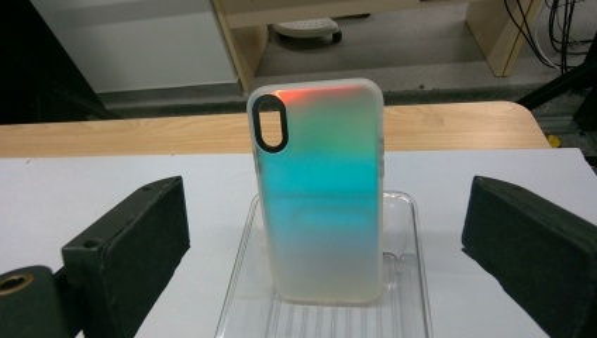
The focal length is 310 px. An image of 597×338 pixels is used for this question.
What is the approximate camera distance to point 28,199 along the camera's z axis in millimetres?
345

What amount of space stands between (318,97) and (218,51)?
138.3cm

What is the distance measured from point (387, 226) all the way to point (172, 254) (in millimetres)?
199

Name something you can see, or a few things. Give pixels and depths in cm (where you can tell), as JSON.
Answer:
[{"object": "clear ribbed rack", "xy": [411, 280]}, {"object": "teal-to-orange phone case", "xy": [318, 190], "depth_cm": 18.0}]

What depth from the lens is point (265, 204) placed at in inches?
7.47

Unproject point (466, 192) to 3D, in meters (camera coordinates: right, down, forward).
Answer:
(0.143, 0.020, 0.257)

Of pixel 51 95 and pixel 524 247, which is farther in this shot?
pixel 51 95

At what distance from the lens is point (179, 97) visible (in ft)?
5.261

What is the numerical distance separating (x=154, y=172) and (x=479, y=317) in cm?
32.5

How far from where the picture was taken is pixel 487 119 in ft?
1.104

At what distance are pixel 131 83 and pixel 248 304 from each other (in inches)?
66.50

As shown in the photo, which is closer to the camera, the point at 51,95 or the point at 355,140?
the point at 355,140

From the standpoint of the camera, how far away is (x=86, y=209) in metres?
0.318

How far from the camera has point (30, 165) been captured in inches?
15.21

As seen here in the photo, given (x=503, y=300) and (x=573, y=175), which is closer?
(x=503, y=300)

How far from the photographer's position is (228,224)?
0.276 m

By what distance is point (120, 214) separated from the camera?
69 millimetres

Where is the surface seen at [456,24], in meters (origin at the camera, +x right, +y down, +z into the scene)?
(0.875, -0.792, 1.669)
